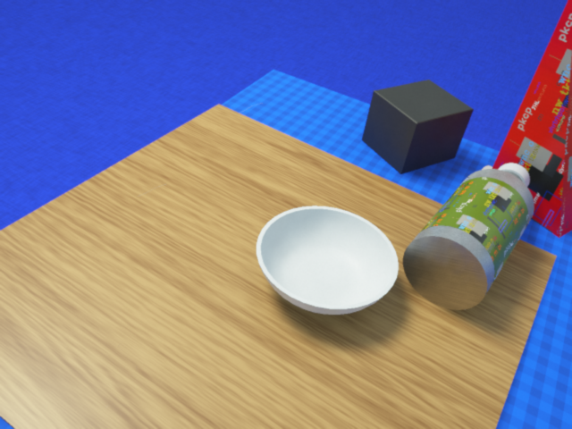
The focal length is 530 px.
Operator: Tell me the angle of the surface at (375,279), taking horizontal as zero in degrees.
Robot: 48
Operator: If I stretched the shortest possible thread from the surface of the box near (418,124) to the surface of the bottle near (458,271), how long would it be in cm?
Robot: 6.5
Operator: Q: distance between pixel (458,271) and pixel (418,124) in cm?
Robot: 17.6
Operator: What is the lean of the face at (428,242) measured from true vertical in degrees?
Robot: 0
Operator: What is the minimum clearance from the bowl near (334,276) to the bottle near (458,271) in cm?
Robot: 0.6
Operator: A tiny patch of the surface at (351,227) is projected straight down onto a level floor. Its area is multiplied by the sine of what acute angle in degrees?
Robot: 27
